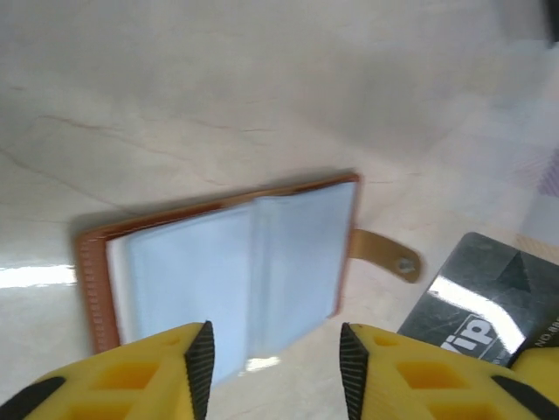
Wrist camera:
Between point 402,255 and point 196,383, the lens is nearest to point 196,383.
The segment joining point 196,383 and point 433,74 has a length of 243 millimeters.
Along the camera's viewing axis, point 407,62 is 210 millimeters out.
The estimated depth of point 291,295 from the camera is 193 millimeters.
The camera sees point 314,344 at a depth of 255 millimeters.
